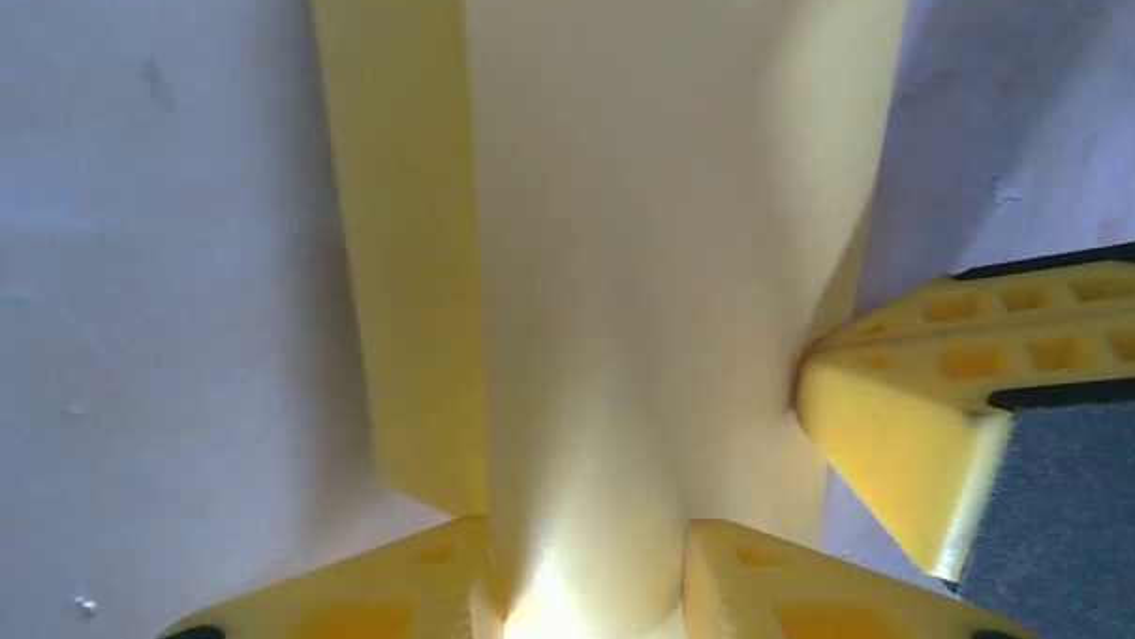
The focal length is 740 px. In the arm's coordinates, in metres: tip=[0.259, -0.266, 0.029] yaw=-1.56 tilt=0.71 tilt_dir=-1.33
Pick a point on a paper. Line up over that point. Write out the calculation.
Paper: pixel (639, 166)
Where the gripper would land: (541, 512)
Gap right in the picture ≈ 0.016 m
Gap up in the picture ≈ 0.047 m
Picture right, in the arm's axes = (cos(yaw), sin(yaw)) = (cos(-1.56), sin(-1.56)) = (0.011, -1.000)
Picture up, in the arm's axes = (-sin(yaw), cos(yaw)) = (1.000, 0.011)
Move = gap right · picture right + gap up · picture up = 0.016 · (0.011, -1.000) + 0.047 · (1.000, 0.011) = (0.047, -0.015) m
Goal = tip + move = (0.259, -0.266) + (0.047, -0.015) = (0.306, -0.281) m
Distance to move = √(0.047² + (-0.015)²) = 0.049 m
Lined up already (within 0.02 m)? 0.049 ≥ 0.02, so no
